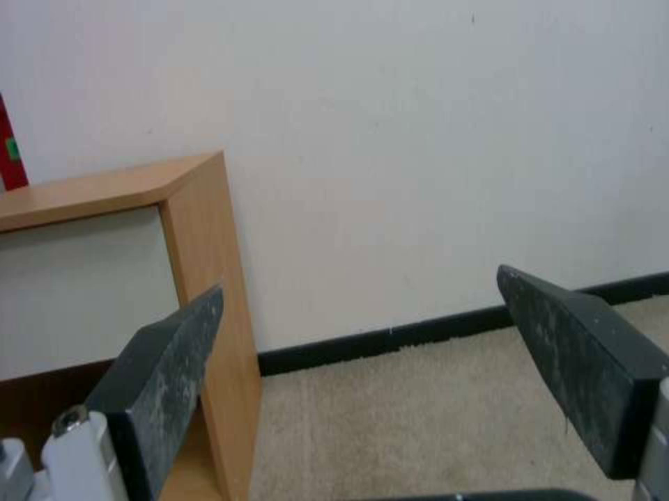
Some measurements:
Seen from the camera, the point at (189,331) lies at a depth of 10.4 centimetres.
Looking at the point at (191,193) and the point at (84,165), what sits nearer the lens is the point at (191,193).
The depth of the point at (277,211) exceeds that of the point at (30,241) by 38.1 centimetres.
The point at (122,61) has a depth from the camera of 68.5 centimetres.
